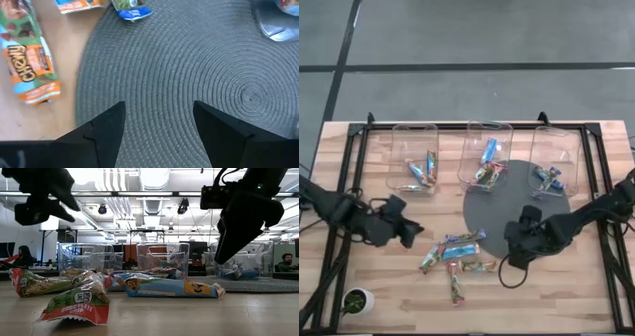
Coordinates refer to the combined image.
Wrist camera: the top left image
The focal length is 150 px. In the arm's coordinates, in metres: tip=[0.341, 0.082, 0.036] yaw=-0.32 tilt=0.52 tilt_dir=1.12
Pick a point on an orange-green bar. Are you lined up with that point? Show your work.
Orange-green bar: pixel (30, 65)
Spot straight below the gripper: (155, 108)
Gap right in the picture ≈ -0.110 m
Gap up in the picture ≈ 0.037 m
Picture right, in the arm's axes = (cos(yaw), sin(yaw)) = (cos(-0.32), sin(-0.32)) = (0.949, -0.315)
Picture up, in the arm's axes = (-sin(yaw), cos(yaw)) = (0.315, 0.949)
Move = gap right * picture right + gap up * picture up = -0.110 * (0.949, -0.315) + 0.037 * (0.315, 0.949) = (-0.093, 0.070) m
Target = tip + move = (0.341, 0.082) + (-0.093, 0.070) = (0.248, 0.152) m
Distance to move = sqrt((-0.093)^2 + 0.070^2) = 0.116 m
Lined up (within 0.02 m)? 0.116 >= 0.02, so no
